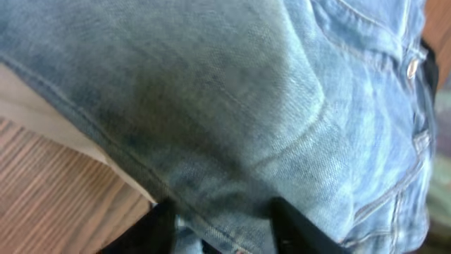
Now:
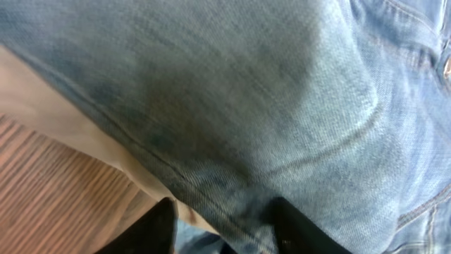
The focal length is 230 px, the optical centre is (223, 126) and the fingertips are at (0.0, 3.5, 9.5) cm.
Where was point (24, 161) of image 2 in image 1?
[12, 156]
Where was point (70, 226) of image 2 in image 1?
[58, 217]
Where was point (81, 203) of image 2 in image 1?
[69, 195]
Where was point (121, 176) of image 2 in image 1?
[107, 170]
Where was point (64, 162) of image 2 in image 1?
[52, 157]
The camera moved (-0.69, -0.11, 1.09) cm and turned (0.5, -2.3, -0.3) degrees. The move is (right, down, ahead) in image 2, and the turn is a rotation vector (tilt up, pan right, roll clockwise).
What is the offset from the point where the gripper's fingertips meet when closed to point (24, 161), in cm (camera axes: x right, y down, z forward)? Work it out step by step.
Same point in image 1: (12, 156)
Lens distortion: small
With the camera's turn undone = (12, 156) rotated by (-0.5, 2.3, 0.3) degrees = (28, 156)
Parallax in y = 156 - 161 = -5 px, too small to triangulate
Estimated depth ~ 11.7 cm
Right of the camera ~ -10.3 cm
Down from the camera ~ 1.8 cm
From the fingertips = (right, down, depth) - fingertips = (-10.3, 1.8, 11.7) - (0.0, 3.5, 9.5) = (-10.3, -1.7, 2.2) cm
Would the fingertips close on that exact spot? no
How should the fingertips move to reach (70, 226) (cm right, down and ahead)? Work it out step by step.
Same point in image 1: (58, 217)
Lens distortion: small
With the camera's turn undone = (58, 217) rotated by (-0.5, 2.3, 0.3) degrees = (71, 216)
Parallax in y = 216 - 226 = -10 px
Pixels from centre = 216 - 126 = 90 px
Depth = (focal length * move down - pixels from centre * move ahead) / parallax = (230 * (-0.11) - 90 * 1.09) / (-10) = (-25.3 - 98.1) / (-10) = -123.4 / (-10) = 12.3 cm
Right of the camera = (x - centre x) * depth / focal length = (70 - 223) * 12.3 / 230 = -8.2 cm
Down from the camera = (y - centre y) * depth / focal length = (226 - 126) * 12.3 / 230 = 5.3 cm
From the fingertips = (right, down, depth) - fingertips = (-8.2, 5.3, 12.3) - (0.0, 3.5, 9.5) = (-8.2, 1.8, 2.8) cm
Would the fingertips close on that exact spot? no
